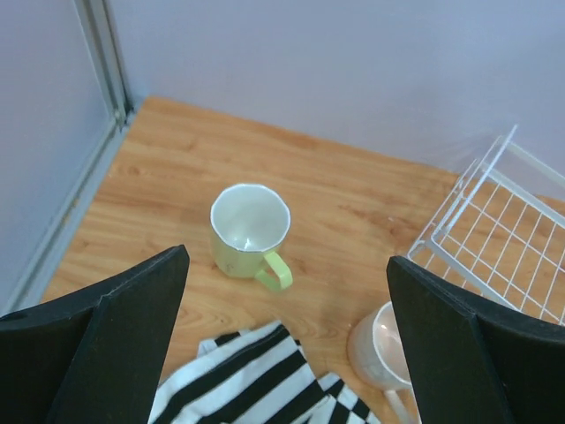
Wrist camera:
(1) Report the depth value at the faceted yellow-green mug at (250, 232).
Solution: 446 millimetres.
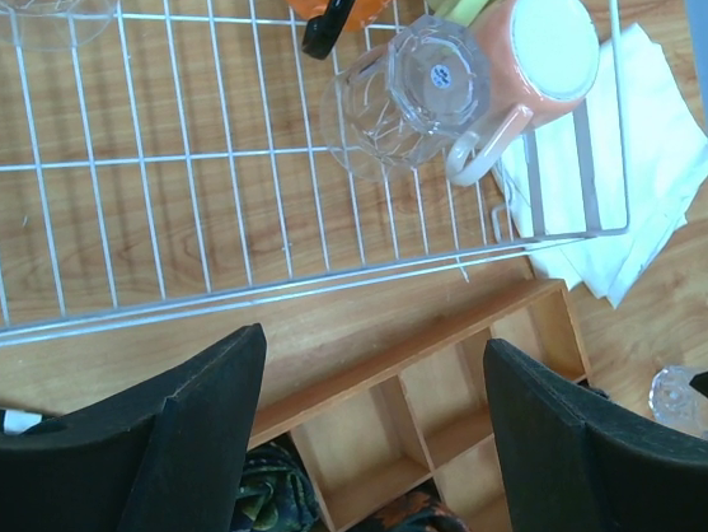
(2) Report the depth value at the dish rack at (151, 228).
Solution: 339 millimetres.
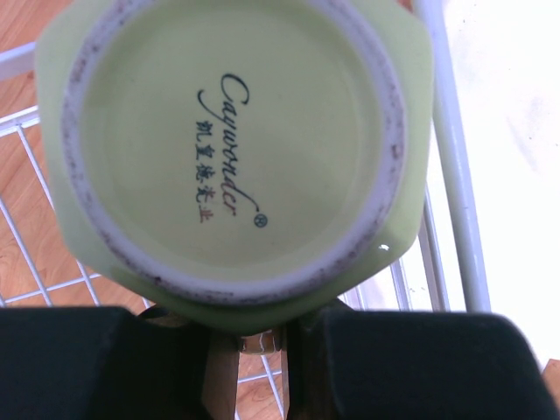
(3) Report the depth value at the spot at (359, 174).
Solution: 64 millimetres.
